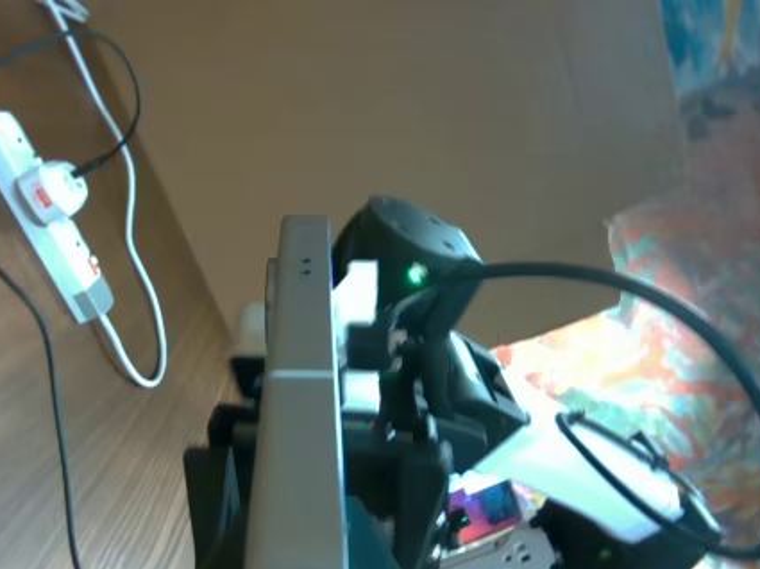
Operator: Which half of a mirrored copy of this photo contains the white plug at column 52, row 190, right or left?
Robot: right
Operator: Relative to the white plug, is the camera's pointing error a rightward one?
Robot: yes
